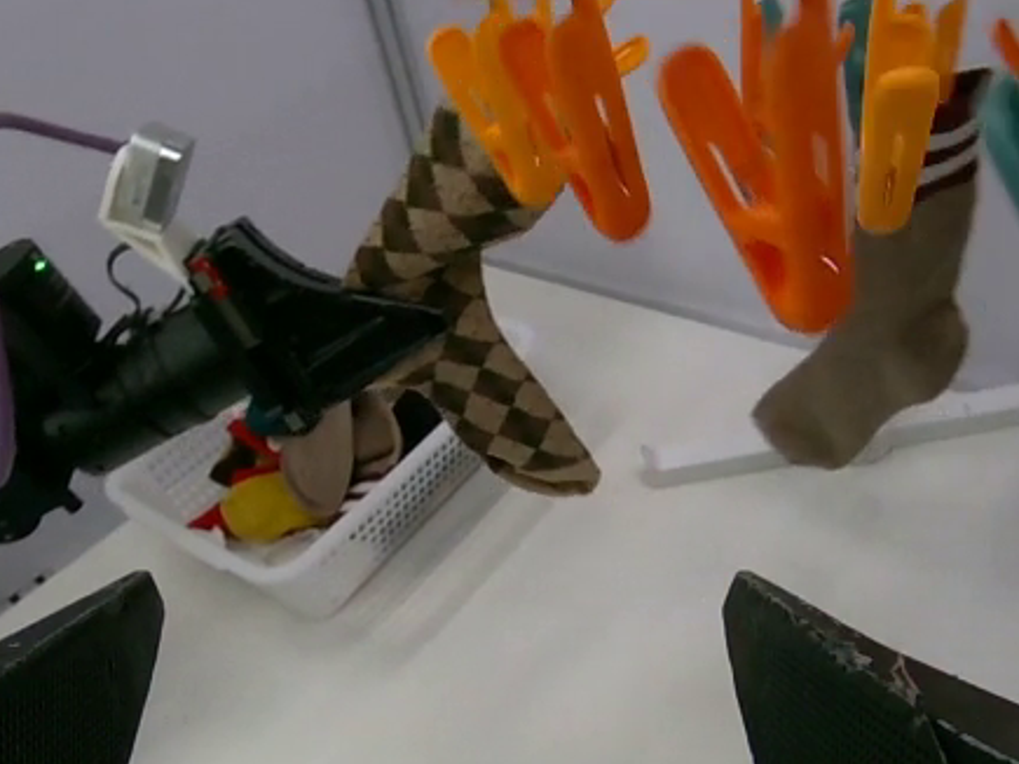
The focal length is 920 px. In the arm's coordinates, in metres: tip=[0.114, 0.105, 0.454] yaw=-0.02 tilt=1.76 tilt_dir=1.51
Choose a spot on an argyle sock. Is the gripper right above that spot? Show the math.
Argyle sock: at (448, 209)
Spot straight below the gripper: below the picture
Error right in the picture: about -0.013 m
Error up in the picture: about 0.280 m
Picture right, in the arm's axes = (cos(yaw), sin(yaw)) = (cos(-0.02), sin(-0.02)) = (1.000, -0.020)
Picture up, in the arm's axes = (-sin(yaw), cos(yaw)) = (0.020, 1.000)
Move = error right * picture right + error up * picture up = -0.013 * (1.000, -0.020) + 0.280 * (0.020, 1.000) = (-0.007, 0.280) m
Target = tip + move = (0.114, 0.105) + (-0.007, 0.280) = (0.107, 0.385) m
Length of the move = sqrt((-0.007)^2 + 0.280^2) = 0.280 m
Lined up (within 0.02 m)? 0.280 >= 0.02, so no
